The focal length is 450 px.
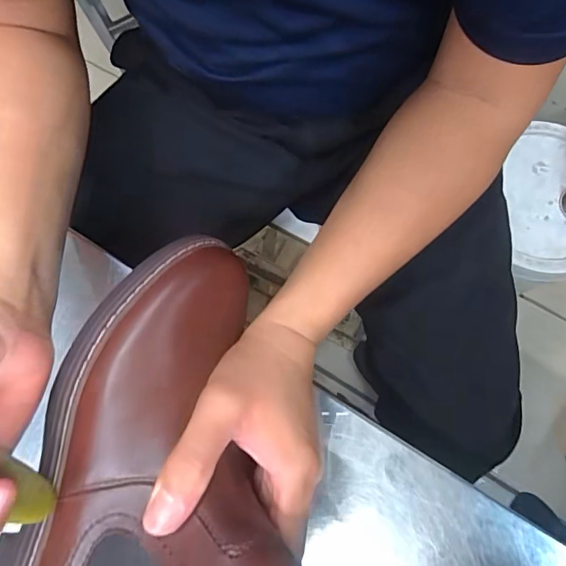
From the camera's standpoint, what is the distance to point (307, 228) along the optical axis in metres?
0.56

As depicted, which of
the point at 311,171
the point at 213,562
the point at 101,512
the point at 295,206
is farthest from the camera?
the point at 295,206

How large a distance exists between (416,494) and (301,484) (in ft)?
0.35

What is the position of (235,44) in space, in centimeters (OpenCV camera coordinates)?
(-3.6, -18.7, 34.0)

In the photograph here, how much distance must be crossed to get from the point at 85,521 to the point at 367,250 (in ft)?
0.71

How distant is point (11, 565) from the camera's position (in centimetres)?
26.1

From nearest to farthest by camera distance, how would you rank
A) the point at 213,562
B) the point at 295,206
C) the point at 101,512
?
the point at 213,562 < the point at 101,512 < the point at 295,206

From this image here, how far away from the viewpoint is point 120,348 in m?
0.27

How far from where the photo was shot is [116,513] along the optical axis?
24.9 cm

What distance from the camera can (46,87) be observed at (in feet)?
1.02

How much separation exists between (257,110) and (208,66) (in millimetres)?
53

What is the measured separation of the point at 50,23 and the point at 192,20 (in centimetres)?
9.8

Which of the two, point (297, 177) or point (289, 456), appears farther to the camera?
point (297, 177)

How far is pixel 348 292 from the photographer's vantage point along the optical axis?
30.0cm

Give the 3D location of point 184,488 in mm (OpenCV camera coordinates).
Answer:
(-47, 99, 236)

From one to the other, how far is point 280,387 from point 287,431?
0.03 meters

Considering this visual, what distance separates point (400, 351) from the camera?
41.0cm

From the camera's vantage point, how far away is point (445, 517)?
31.1 centimetres

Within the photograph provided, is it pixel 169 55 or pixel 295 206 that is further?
pixel 295 206

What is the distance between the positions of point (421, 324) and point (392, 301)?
1.48 inches

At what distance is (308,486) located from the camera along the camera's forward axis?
0.26m

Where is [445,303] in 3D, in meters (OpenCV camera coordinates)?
(0.142, 0.017, 0.386)

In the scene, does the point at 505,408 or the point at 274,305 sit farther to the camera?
the point at 505,408
